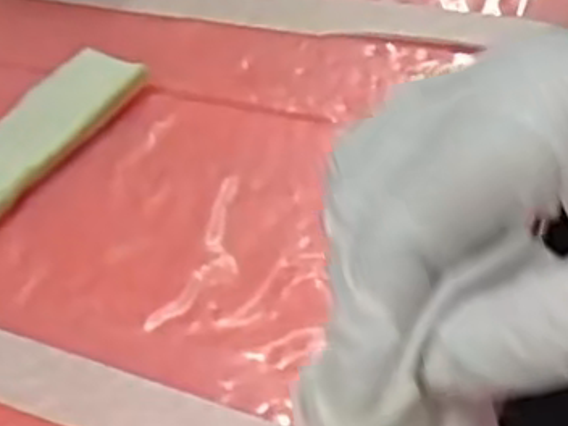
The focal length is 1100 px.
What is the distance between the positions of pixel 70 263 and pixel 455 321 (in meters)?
0.15

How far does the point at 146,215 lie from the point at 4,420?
0.07 m

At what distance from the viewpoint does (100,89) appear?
34.8cm

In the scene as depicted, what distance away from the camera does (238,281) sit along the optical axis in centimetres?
31.0

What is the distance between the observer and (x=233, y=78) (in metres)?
0.35

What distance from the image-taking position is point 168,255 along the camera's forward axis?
1.044 ft

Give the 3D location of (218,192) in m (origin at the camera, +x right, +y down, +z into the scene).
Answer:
(-0.019, -0.006, 0.330)

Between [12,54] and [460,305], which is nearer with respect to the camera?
[460,305]

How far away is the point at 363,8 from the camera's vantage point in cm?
36.2

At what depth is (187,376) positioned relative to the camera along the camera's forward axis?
0.29m

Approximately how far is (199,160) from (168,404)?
80 mm

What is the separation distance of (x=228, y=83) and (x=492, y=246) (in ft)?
0.54

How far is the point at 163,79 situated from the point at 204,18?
0.104ft

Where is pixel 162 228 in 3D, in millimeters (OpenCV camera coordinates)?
(-35, 4, 324)

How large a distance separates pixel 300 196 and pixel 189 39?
0.08m

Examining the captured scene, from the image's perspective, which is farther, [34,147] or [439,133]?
[34,147]

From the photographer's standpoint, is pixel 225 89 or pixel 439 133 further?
pixel 225 89

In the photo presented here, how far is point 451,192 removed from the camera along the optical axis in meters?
0.20

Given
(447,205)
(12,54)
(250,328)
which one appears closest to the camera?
(447,205)

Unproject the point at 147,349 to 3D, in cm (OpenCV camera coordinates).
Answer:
(-3.7, 3.7, 30.2)

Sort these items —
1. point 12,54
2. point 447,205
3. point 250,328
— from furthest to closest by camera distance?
point 12,54 → point 250,328 → point 447,205

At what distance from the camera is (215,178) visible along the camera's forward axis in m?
0.33

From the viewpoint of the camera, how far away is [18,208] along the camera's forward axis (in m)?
0.33
